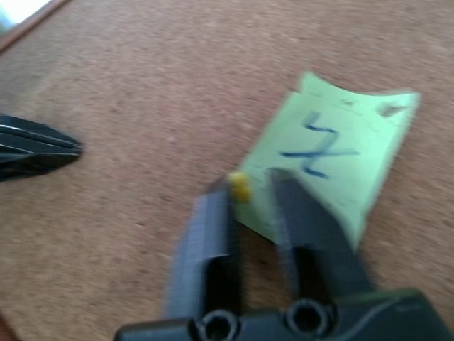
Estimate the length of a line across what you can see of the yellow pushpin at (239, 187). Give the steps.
Real size ≈ 1.4 cm
Edge pixels: (235, 171), (244, 203)
Size in the image = √((244 - 235)² + (203 - 171)²) = 33 px
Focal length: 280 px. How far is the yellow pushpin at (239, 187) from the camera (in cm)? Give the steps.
Depth = focal length × real size / size in the image = 280 × 1.4 / 33 = 11.9 cm
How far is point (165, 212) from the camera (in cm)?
11.6
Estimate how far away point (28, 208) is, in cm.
12.9
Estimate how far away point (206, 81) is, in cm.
15.0
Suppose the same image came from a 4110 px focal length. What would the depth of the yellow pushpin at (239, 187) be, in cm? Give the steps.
Depth = focal length × real size / size in the image = 4110 × 1.4 / 33 = 174.4 cm
